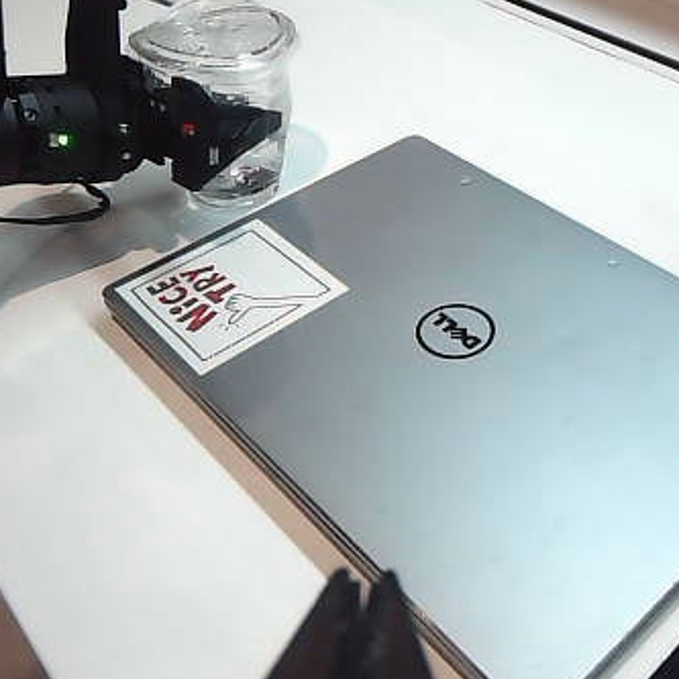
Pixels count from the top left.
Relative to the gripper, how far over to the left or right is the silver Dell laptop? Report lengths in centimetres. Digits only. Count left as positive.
-1.7

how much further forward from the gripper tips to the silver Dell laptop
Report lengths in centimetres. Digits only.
27.0

